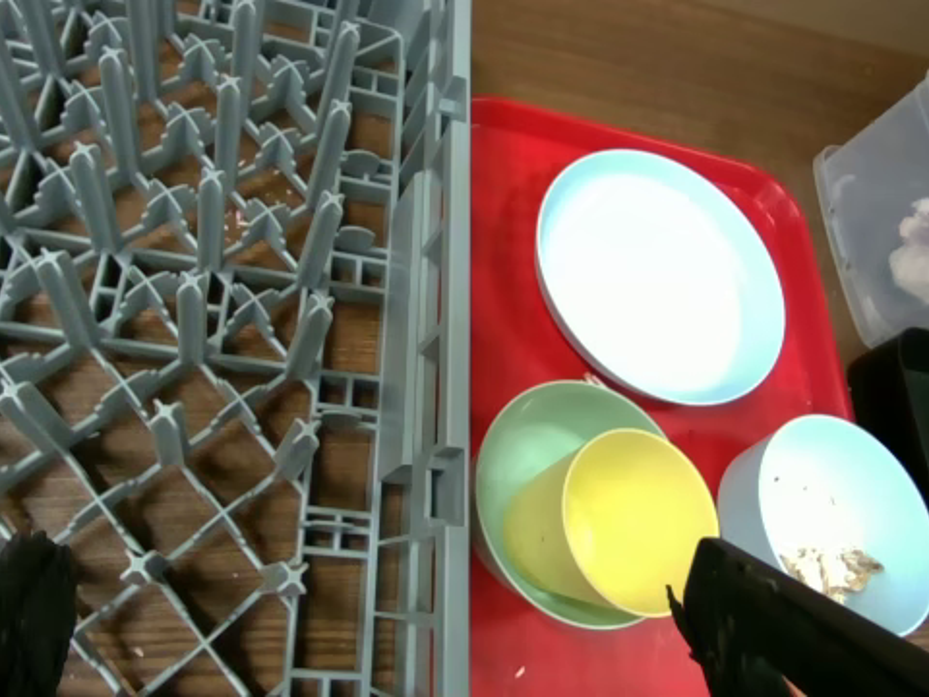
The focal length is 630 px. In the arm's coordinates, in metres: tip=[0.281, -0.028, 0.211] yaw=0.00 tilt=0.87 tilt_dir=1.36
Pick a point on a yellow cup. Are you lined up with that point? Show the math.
Yellow cup: pixel (608, 519)
Going straight down, the gripper lands at: (266, 595)
Offset right in the picture: about 0.169 m
Offset up in the picture: about 0.037 m
Picture right, in the arm's axes = (cos(yaw), sin(yaw)) = (cos(0.00), sin(0.00)) = (1.000, 0.000)
Picture up, in the arm's axes = (-sin(yaw), cos(yaw)) = (0.000, 1.000)
Move = offset right * picture right + offset up * picture up = 0.169 * (1.000, 0.000) + 0.037 * (0.000, 1.000) = (0.169, 0.037) m
Target = tip + move = (0.281, -0.028) + (0.169, 0.037) = (0.450, 0.009) m
Length of the move = sqrt(0.169^2 + 0.037^2) = 0.173 m
Lined up (within 0.02 m)? 0.173 >= 0.02, so no
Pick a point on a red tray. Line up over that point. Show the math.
Red tray: pixel (537, 657)
Going straight down, the gripper lands at: (266, 595)
Offset right in the picture: about 0.140 m
Offset up in the picture: about -0.028 m
Picture right, in the arm's axes = (cos(yaw), sin(yaw)) = (cos(0.00), sin(0.00)) = (1.000, 0.000)
Picture up, in the arm's axes = (-sin(yaw), cos(yaw)) = (0.000, 1.000)
Move = offset right * picture right + offset up * picture up = 0.140 * (1.000, 0.000) + (-0.028) * (0.000, 1.000) = (0.140, -0.028) m
Target = tip + move = (0.281, -0.028) + (0.140, -0.028) = (0.421, -0.056) m
Length of the move = sqrt(0.140^2 + (-0.028)^2) = 0.143 m
Lined up before the move (within 0.02 m)? 0.143 >= 0.02, so no
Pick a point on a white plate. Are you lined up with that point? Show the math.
White plate: pixel (657, 270)
Going straight down, the gripper lands at: (266, 595)
Offset right in the picture: about 0.249 m
Offset up in the picture: about 0.209 m
Picture right, in the arm's axes = (cos(yaw), sin(yaw)) = (cos(0.00), sin(0.00)) = (1.000, 0.000)
Picture up, in the arm's axes = (-sin(yaw), cos(yaw)) = (0.000, 1.000)
Move = offset right * picture right + offset up * picture up = 0.249 * (1.000, 0.000) + 0.209 * (0.000, 1.000) = (0.249, 0.209) m
Target = tip + move = (0.281, -0.028) + (0.249, 0.209) = (0.530, 0.181) m
Length of the move = sqrt(0.249^2 + 0.209^2) = 0.325 m
Lined up (within 0.02 m)? 0.325 >= 0.02, so no
